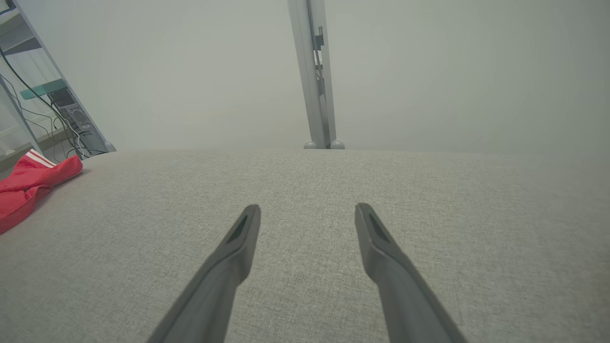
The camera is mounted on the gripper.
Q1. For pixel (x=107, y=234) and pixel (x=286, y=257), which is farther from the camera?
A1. Of pixel (x=107, y=234) and pixel (x=286, y=257), the more distant from the viewpoint is pixel (x=107, y=234).

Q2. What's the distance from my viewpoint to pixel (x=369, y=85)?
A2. The range from the camera to pixel (x=369, y=85) is 0.530 m.

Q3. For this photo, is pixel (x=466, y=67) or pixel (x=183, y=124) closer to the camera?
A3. Out of pixel (x=466, y=67) and pixel (x=183, y=124), closest to the camera is pixel (x=466, y=67).

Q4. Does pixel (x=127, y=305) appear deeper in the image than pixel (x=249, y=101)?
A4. No.

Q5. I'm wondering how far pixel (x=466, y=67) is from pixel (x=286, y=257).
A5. The 3D distance between pixel (x=286, y=257) and pixel (x=466, y=67) comes to 0.505 m.

